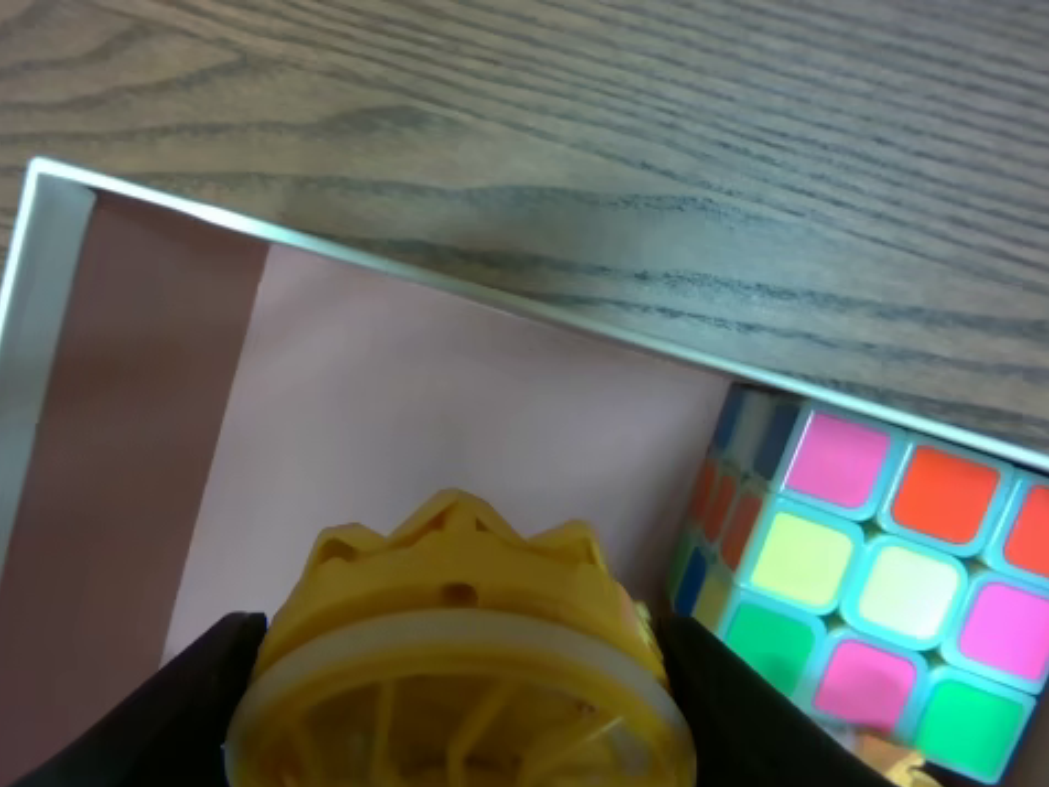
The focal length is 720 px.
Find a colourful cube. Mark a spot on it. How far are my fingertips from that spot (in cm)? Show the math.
Where the fingertips would meet: pixel (450, 656), depth ≈ 9.5 cm
Colourful cube: pixel (1003, 642), depth ≈ 12.6 cm
Forward = object depth - fingertip depth = 12.6 - 9.5 = 3.1 cm
Right of the fingertips ≈ 9.9 cm
Down from the fingertips ≈ 1.0 cm
Total distance = √(forward² + right² + down²) = √(3.1² + 9.9² + 1.0²) = 10.4 cm
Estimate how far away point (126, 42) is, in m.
0.202
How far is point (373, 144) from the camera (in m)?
0.194
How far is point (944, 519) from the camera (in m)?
0.126
